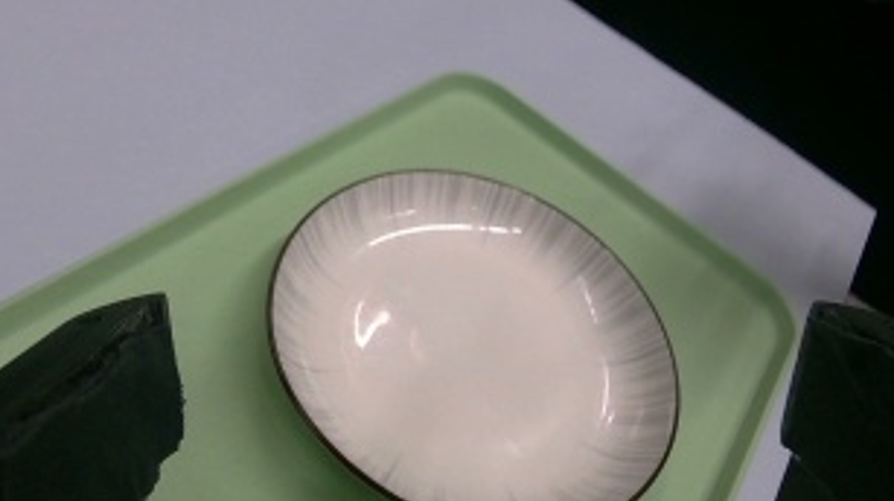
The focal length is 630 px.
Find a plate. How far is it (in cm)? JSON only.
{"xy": [470, 348], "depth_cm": 29.4}
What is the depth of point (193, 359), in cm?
25.6
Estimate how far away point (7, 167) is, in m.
0.29
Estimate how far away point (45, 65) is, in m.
0.33
